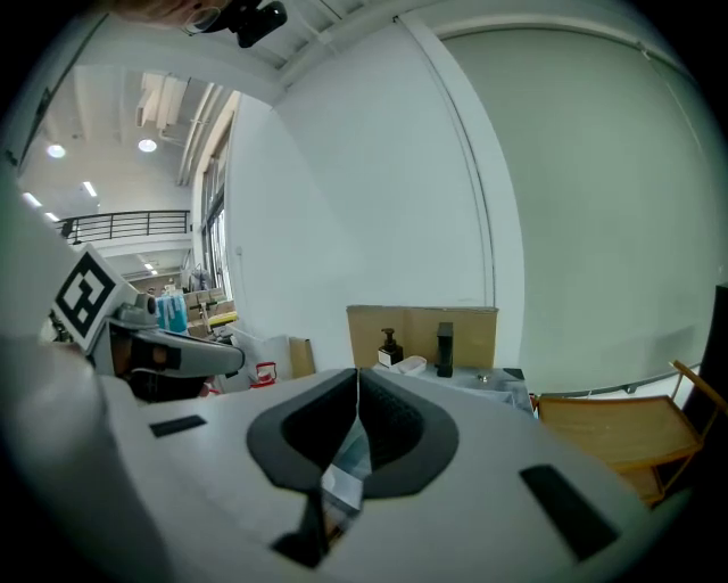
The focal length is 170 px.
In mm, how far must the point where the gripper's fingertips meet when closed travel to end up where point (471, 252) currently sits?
556

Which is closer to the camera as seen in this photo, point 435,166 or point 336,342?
point 435,166

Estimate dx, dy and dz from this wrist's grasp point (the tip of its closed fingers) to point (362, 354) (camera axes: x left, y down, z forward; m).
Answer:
(0.001, 0.261, 0.678)

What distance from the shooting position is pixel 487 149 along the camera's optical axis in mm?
386

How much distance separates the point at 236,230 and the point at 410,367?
1917 millimetres

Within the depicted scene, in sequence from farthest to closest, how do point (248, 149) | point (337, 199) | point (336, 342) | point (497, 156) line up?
point (248, 149)
point (336, 342)
point (337, 199)
point (497, 156)

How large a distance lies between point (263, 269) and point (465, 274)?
1.308m

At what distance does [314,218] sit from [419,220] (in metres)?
0.536

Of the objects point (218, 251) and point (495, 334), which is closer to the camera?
point (495, 334)

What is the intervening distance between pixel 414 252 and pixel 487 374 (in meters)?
0.480

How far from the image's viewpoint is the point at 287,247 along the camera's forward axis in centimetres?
99.3

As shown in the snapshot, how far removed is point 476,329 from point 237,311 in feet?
7.280

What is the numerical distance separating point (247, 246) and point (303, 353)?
3.490ft

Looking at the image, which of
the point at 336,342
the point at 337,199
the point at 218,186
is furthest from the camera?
the point at 218,186

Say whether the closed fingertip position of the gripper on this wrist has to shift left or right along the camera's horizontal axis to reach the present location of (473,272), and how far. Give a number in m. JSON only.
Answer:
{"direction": "right", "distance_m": 0.365}

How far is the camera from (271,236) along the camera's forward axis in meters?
1.081

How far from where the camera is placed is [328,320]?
0.889 m

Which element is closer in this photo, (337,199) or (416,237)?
(416,237)

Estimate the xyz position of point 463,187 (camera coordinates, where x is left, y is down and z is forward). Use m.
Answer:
(-0.329, -0.335, 0.473)

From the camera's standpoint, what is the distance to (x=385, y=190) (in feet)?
2.028

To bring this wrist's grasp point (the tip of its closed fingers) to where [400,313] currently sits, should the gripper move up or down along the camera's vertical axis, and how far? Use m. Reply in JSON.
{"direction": "down", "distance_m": 0.043}

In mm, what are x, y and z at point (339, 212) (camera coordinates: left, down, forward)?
(112, -351, 748)

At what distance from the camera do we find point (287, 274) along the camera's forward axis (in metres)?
1.033

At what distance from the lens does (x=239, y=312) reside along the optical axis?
66.59 inches

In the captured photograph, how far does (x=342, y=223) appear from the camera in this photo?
74.6 cm

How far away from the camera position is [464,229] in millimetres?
497

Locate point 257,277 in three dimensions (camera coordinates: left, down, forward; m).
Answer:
(0.874, -0.094, 1.280)
